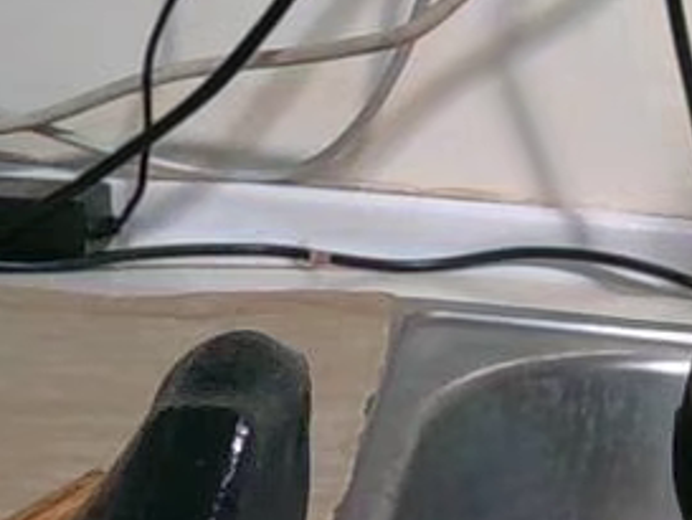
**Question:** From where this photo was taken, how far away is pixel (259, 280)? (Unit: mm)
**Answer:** I'd say 476 millimetres.

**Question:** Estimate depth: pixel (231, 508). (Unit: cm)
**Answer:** About 6.8 centimetres from the camera.

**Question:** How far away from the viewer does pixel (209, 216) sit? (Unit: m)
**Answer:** That's 0.517 metres.

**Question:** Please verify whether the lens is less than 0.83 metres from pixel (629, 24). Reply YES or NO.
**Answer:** YES

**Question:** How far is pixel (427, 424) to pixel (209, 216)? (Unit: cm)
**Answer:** Estimated: 22.2 centimetres.

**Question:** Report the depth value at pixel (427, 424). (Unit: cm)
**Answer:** About 33.0 centimetres from the camera.

